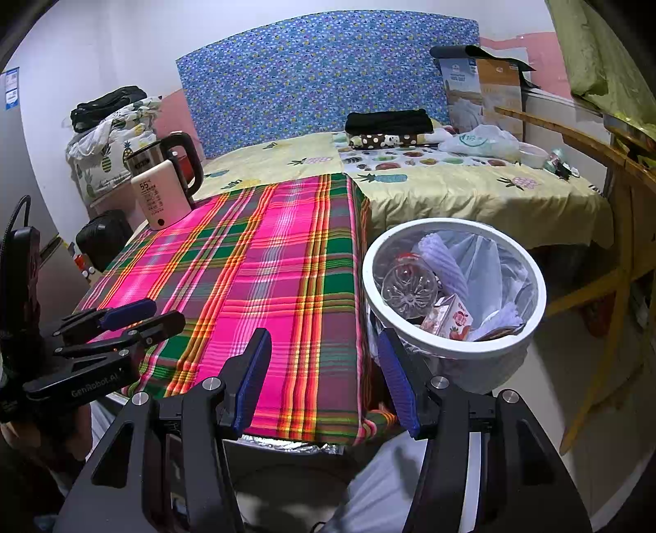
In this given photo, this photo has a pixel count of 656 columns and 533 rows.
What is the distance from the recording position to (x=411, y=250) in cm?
37.4

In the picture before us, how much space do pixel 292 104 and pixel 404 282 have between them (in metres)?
1.426

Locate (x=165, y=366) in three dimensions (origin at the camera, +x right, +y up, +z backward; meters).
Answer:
(-0.173, -0.106, -0.231)

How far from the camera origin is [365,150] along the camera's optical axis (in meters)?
1.040

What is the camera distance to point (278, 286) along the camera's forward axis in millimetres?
309

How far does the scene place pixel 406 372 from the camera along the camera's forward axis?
8.4 cm

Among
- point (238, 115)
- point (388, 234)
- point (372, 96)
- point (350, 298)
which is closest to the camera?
point (350, 298)

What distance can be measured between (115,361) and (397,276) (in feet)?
0.920

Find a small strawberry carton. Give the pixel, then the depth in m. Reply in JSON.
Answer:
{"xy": [451, 317], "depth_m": 0.262}

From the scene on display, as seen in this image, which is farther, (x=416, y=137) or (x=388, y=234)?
(x=416, y=137)

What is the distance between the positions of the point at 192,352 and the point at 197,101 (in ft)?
5.485

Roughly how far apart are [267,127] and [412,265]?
145.3cm

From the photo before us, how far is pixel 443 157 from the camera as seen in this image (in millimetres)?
846

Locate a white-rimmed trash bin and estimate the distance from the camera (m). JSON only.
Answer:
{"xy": [533, 287], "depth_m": 0.232}

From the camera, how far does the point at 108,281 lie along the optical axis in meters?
0.403

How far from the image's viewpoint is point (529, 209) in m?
0.545

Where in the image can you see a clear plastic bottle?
(408, 287)

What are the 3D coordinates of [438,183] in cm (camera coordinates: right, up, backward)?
(34.9, 26.5, -66.0)

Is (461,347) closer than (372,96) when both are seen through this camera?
Yes

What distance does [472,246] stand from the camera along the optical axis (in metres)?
0.341
